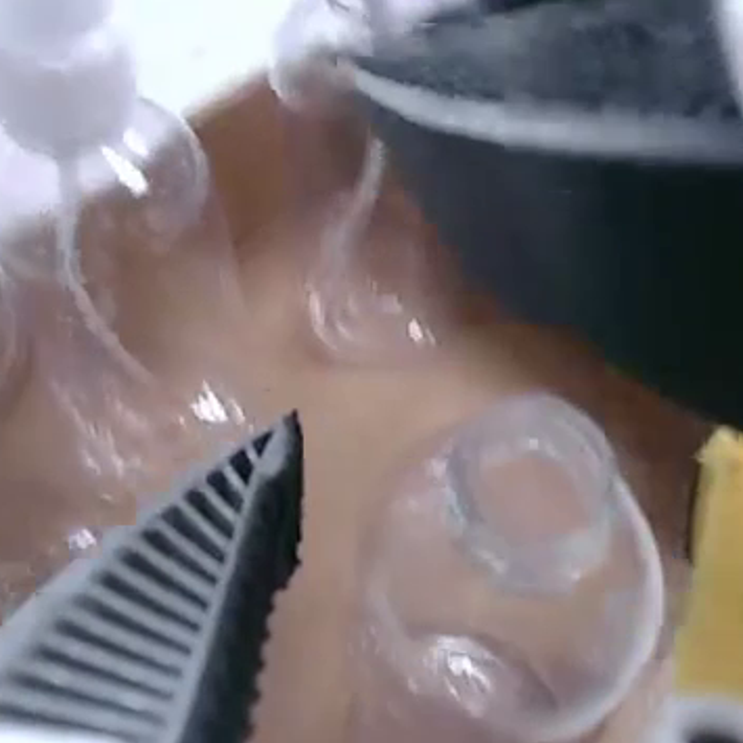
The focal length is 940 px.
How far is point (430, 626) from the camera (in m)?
0.211
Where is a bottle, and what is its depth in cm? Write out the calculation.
Position in the image: (511, 576)
Opposite edges: (363, 576), (660, 576)
Size in pixels = 660 - 363 = 297 px
True size ≈ 6.8 cm
Depth = focal length * true size / size in pixels = 940 * 6.8 / 297 = 21.5 cm
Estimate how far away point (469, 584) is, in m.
0.216
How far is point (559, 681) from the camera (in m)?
0.205
